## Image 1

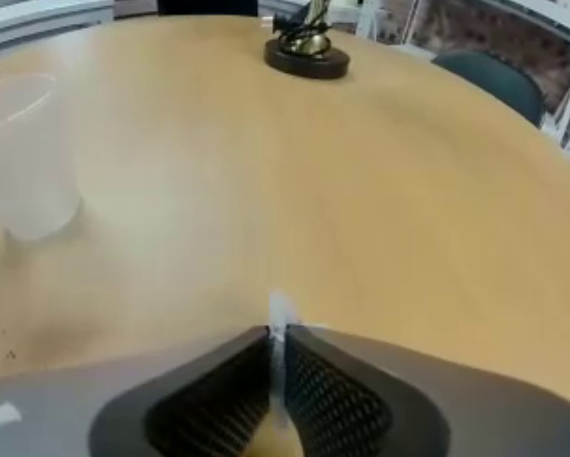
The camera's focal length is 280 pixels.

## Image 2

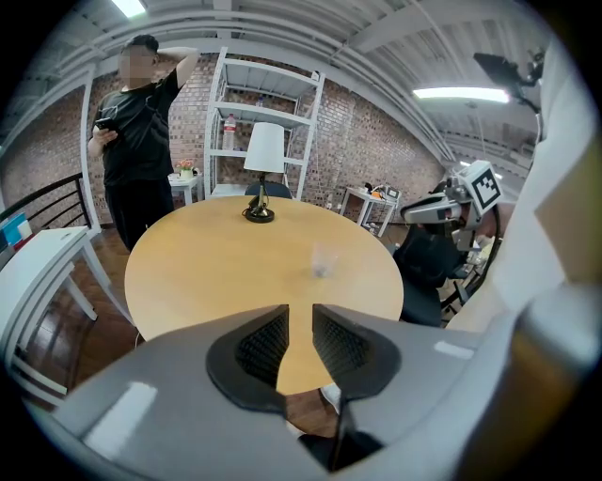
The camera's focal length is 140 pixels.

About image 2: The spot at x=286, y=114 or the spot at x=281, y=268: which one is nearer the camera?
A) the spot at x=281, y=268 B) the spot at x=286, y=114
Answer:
A
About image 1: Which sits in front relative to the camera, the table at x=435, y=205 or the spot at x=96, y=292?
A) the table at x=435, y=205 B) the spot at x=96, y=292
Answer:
B
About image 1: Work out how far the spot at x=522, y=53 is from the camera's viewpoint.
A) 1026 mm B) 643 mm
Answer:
A
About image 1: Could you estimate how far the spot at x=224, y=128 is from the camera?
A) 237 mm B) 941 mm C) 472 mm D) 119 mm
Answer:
A
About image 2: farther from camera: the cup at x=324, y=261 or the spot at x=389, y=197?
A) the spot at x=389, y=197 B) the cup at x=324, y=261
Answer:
A
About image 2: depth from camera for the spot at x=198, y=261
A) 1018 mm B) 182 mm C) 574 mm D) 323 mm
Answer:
D
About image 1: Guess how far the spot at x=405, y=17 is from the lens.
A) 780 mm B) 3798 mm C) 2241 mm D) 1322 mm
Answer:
D
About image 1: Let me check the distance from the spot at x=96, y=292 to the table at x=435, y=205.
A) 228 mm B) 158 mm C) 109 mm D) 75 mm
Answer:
A
